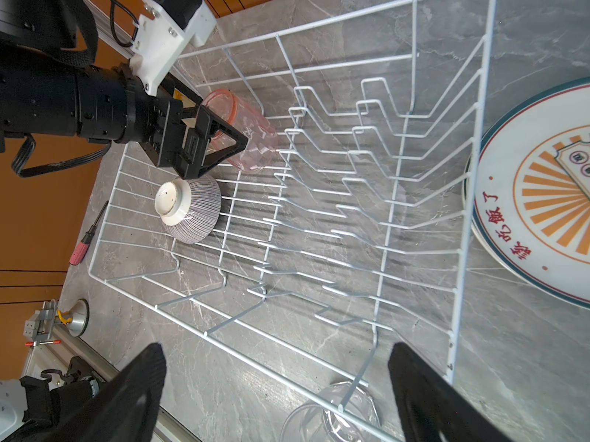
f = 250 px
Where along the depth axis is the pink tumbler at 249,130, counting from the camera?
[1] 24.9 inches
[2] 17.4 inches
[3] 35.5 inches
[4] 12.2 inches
[4]

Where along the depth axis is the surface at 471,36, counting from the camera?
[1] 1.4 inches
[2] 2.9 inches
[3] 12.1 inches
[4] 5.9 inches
[3]

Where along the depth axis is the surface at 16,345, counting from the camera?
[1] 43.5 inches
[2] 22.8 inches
[2]

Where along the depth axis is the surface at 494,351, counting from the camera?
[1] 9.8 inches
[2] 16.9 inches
[1]

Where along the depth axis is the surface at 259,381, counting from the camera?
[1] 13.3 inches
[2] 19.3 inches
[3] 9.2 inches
[1]

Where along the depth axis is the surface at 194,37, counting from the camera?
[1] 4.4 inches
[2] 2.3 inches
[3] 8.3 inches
[3]

